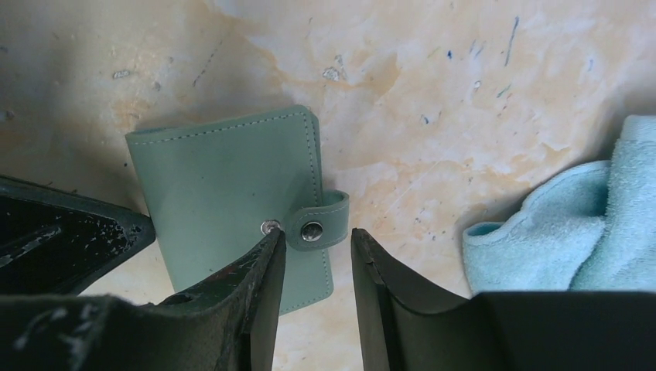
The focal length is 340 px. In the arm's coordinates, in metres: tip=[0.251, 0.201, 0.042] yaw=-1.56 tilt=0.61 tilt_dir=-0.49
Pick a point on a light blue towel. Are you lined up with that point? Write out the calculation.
Light blue towel: pixel (575, 243)
Spot straight below the gripper: (316, 229)
Gap right in the picture ≈ 0.178 m
Gap up in the picture ≈ -0.037 m
Picture right, in the arm's axes = (cos(yaw), sin(yaw)) = (cos(-1.56), sin(-1.56)) = (0.011, -1.000)
Picture up, in the arm's axes = (-sin(yaw), cos(yaw)) = (1.000, 0.011)
Move = gap right × picture right + gap up × picture up = 0.178 × (0.011, -1.000) + (-0.037) × (1.000, 0.011) = (-0.035, -0.178) m
New position = tip + move = (0.251, 0.201) + (-0.035, -0.178) = (0.216, 0.023) m
Distance to move = √((-0.035)² + (-0.178)²) = 0.181 m
Lined up (within 0.02 m)? 0.181 ≥ 0.02, so no
